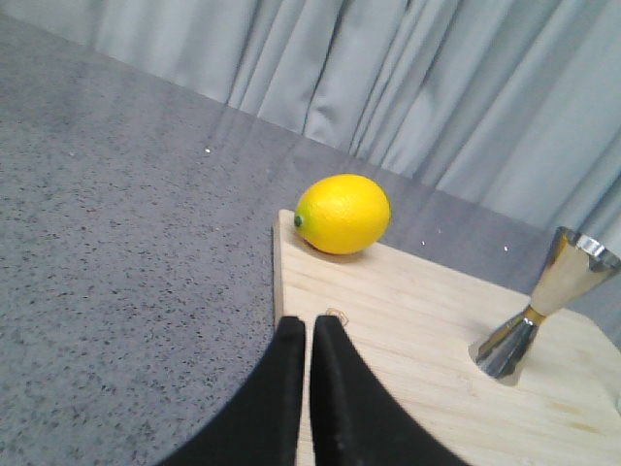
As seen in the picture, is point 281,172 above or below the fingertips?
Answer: above
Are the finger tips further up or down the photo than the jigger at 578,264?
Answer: down
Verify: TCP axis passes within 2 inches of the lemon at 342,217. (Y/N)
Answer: N
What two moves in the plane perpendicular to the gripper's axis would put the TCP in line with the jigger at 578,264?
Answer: right 6.8 inches / down 2.6 inches
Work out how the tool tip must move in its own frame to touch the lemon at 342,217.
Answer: right 1.1 inches / down 2.4 inches / forward 9.7 inches
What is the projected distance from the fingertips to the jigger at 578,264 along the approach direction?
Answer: 7.0 inches
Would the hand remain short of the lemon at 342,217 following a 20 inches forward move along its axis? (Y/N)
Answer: N
